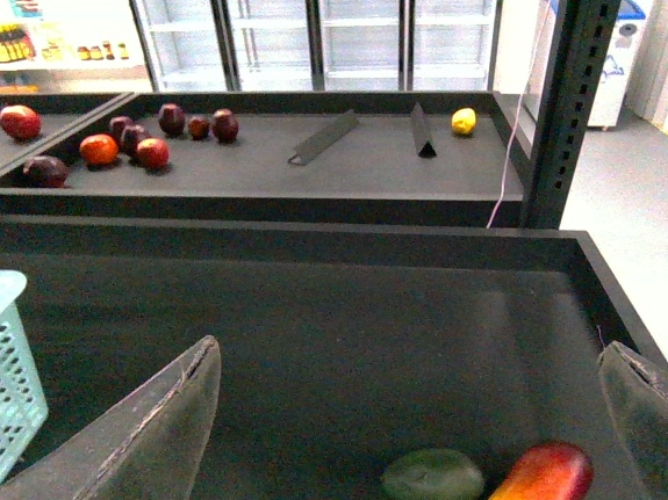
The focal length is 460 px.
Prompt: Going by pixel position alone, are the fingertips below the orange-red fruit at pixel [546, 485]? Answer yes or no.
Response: no

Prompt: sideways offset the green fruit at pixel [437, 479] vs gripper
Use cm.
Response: right: 5.6 centimeters

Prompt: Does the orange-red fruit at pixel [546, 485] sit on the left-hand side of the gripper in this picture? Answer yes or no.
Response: no

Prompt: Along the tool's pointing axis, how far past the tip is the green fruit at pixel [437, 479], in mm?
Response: 207 millimeters

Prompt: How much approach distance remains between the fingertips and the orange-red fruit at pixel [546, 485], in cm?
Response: 19.8 centimeters

